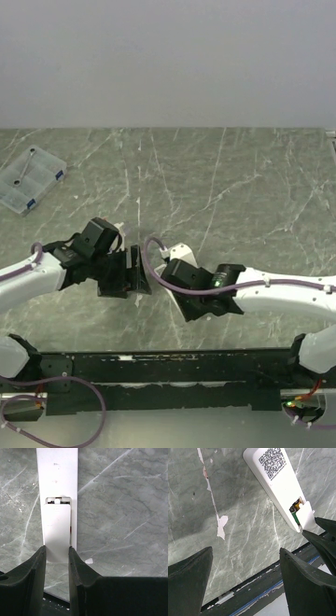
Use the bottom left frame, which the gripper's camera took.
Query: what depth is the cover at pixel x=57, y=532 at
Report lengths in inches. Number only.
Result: 5.4
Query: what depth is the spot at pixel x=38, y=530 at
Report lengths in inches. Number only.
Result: 6.7
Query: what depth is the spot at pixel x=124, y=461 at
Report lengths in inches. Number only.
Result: 6.0
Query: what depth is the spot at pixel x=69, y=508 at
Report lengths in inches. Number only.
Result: 5.1
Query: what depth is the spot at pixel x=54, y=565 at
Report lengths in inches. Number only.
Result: 7.5
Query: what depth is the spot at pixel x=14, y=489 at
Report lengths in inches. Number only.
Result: 5.9
